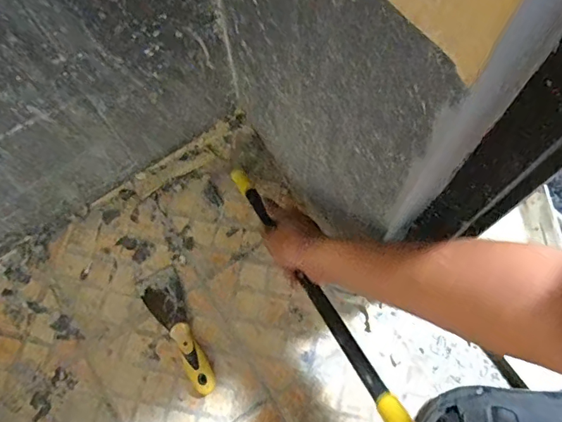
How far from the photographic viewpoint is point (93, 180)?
0.713m

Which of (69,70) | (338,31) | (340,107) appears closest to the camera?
(338,31)

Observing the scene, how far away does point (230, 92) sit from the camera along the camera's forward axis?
741 millimetres

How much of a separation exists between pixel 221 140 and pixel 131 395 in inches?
16.50

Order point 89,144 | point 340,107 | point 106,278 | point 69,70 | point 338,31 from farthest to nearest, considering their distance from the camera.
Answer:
point 106,278 → point 89,144 → point 69,70 → point 340,107 → point 338,31

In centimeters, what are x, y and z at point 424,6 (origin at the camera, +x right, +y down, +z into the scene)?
(7.8, -11.1, 25.0)

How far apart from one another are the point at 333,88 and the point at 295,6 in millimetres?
76

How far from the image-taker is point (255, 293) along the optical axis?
27.79 inches

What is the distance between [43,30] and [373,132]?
350 millimetres

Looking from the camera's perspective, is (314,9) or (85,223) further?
(85,223)

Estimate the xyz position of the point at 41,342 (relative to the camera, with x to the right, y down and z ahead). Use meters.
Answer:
(-0.357, 0.196, 0.688)

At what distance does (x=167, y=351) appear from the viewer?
67.9cm

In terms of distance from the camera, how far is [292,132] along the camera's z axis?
605 mm

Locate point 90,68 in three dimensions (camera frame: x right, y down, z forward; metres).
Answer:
(-0.224, -0.167, 0.543)

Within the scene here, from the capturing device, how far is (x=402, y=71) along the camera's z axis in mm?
305

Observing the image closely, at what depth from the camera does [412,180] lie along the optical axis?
37.8 centimetres

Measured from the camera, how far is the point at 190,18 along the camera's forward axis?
0.570 m

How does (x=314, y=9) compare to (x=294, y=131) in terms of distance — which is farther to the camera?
(x=294, y=131)

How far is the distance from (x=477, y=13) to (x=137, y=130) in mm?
557

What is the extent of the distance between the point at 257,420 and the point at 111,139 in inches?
17.75

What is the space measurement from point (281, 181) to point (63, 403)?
46.0cm

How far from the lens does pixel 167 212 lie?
2.465ft

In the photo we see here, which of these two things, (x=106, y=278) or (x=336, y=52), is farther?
(x=106, y=278)
